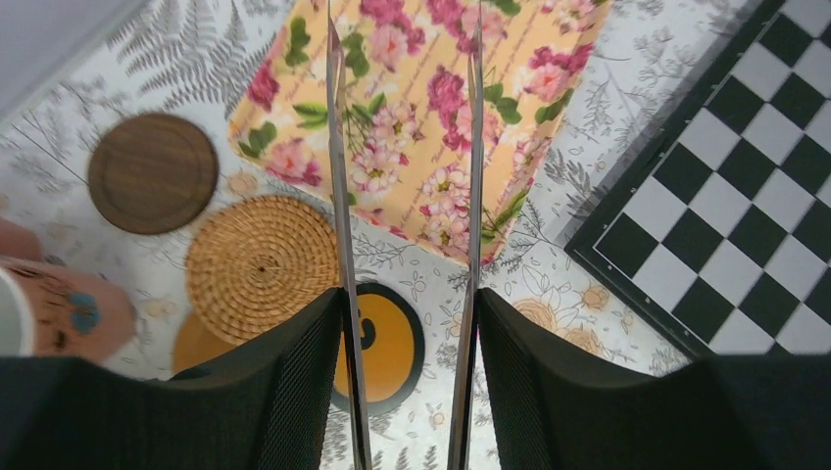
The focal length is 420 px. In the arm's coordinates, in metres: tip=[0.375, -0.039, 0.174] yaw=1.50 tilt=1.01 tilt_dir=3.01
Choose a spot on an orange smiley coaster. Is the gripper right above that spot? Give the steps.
Orange smiley coaster: pixel (390, 323)
Going straight down, the gripper lands at: (394, 294)
Gap right in the image ~ -0.004 m
Gap up in the image ~ -0.021 m
Image right, in the arm's axes = (cos(yaw), sin(yaw)) = (cos(1.50), sin(1.50)) = (0.071, 0.997)
Image up, in the arm's axes = (-sin(yaw), cos(yaw)) = (-0.997, 0.071)
Move = gap right * image right + gap up * image up = -0.004 * (0.071, 0.997) + (-0.021) * (-0.997, 0.071) = (0.021, -0.005) m
Target = tip + move = (0.375, -0.039) + (0.021, -0.005) = (0.396, -0.044) m
Length of the move = sqrt(0.021**2 + (-0.005)**2) = 0.022 m
Lined up (within 0.02 m)? 0.022 >= 0.02, so no
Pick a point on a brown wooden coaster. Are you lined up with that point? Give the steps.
Brown wooden coaster: pixel (154, 165)
Going straight down, the gripper lands at: (394, 294)
Gap right in the image ~ -0.173 m
Gap up in the image ~ 0.090 m
Image right, in the arm's axes = (cos(yaw), sin(yaw)) = (cos(1.50), sin(1.50)) = (0.071, 0.997)
Image up, in the arm's axes = (-sin(yaw), cos(yaw)) = (-0.997, 0.071)
Move = gap right * image right + gap up * image up = -0.173 * (0.071, 0.997) + 0.090 * (-0.997, 0.071) = (-0.102, -0.166) m
Target = tip + move = (0.375, -0.039) + (-0.102, -0.166) = (0.273, -0.205) m
Length of the move = sqrt((-0.102)**2 + (-0.166)**2) = 0.195 m
Lined up (within 0.02 m)? 0.195 >= 0.02, so no
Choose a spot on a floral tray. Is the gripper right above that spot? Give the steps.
Floral tray: pixel (408, 44)
Going straight down, the gripper lands at: (394, 294)
Gap right in the image ~ 0.008 m
Gap up in the image ~ 0.190 m
Image right, in the arm's axes = (cos(yaw), sin(yaw)) = (cos(1.50), sin(1.50)) = (0.071, 0.997)
Image up, in the arm's axes = (-sin(yaw), cos(yaw)) = (-0.997, 0.071)
Move = gap right * image right + gap up * image up = 0.008 * (0.071, 0.997) + 0.190 * (-0.997, 0.071) = (-0.189, 0.021) m
Target = tip + move = (0.375, -0.039) + (-0.189, 0.021) = (0.186, -0.018) m
Length of the move = sqrt((-0.189)**2 + 0.021**2) = 0.190 m
Lined up (within 0.02 m)? 0.190 >= 0.02, so no
